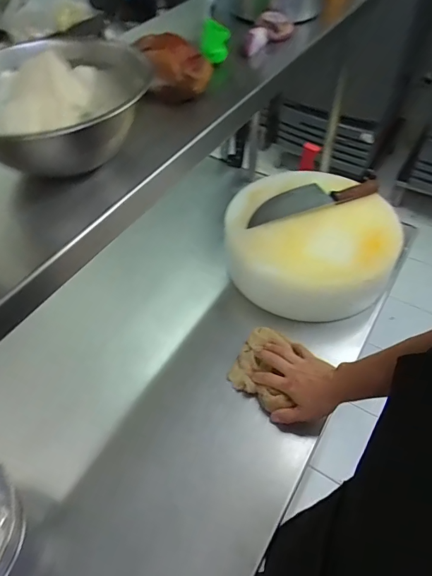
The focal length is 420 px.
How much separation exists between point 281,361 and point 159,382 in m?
0.222

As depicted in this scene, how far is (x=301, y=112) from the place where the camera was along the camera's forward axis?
6.801ft

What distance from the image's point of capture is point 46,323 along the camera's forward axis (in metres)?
0.828

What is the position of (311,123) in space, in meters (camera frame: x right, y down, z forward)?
(0.489, -0.839, 2.138)

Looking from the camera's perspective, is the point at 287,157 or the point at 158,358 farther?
the point at 287,157

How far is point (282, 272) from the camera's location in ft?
2.678

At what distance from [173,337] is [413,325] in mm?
1324

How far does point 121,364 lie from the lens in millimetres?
878

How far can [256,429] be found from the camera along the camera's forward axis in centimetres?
74.1

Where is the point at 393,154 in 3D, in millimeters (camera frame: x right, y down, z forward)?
(1078, -808, 2540)

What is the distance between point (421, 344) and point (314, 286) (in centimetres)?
27.9

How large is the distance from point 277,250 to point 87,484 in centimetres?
54.7

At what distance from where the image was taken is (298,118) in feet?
6.924

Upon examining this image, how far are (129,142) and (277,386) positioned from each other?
18.56 inches

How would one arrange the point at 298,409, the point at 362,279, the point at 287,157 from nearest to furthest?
the point at 298,409, the point at 362,279, the point at 287,157

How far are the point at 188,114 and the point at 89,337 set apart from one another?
1.726 ft

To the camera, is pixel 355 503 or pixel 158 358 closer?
pixel 355 503

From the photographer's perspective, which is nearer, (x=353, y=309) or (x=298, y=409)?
(x=298, y=409)

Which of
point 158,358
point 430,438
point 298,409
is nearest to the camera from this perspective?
point 430,438

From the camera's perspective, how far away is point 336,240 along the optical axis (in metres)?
0.821

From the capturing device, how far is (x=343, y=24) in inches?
23.96

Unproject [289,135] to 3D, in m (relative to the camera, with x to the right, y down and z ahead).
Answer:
(0.411, -0.851, 2.329)

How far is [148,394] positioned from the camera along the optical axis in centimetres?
75.6
